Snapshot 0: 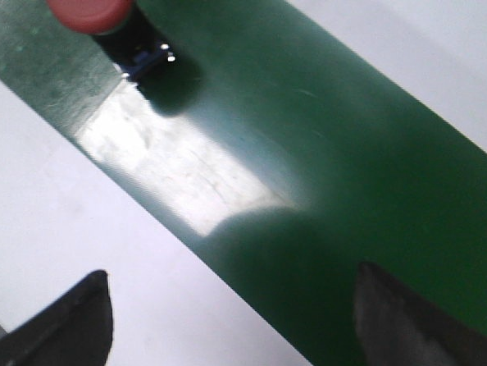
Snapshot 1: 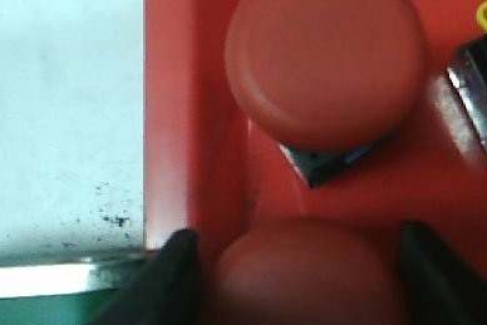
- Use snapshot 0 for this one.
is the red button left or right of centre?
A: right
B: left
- B
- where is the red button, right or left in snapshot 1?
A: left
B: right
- B
